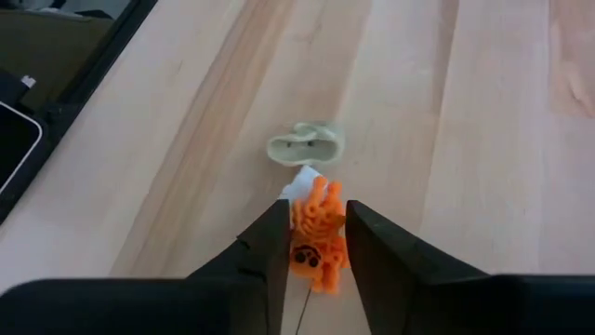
is the spot at pixel (535,123) nearer to camera compared to the spot at pixel (323,33)
Answer yes or no.

yes

From this vantage point, how far off is the spot at pixel (293,113)? Use centimetres.

15.0 cm

Find the depth of the spot at pixel (128,22). Use centimetres.

19.6 cm

Compute the depth of the spot at pixel (558,269) in camera coordinates. Use centimetres.

10.7 cm

Has the spot at pixel (415,87) got more than 8 cm of space between it and the camera? Answer yes or no.

yes

